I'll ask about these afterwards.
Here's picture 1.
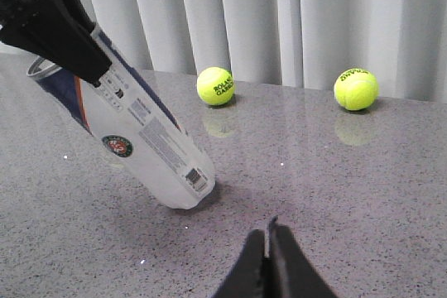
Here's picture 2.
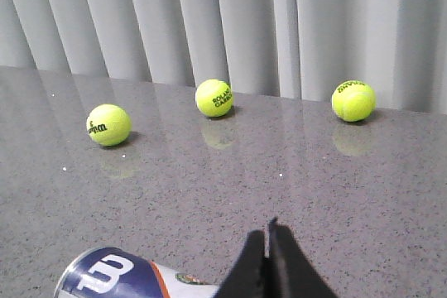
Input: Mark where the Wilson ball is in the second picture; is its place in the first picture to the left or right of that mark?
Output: Left.
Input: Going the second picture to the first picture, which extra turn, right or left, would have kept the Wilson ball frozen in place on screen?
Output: Left.
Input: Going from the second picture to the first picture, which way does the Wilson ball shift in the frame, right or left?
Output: Left.
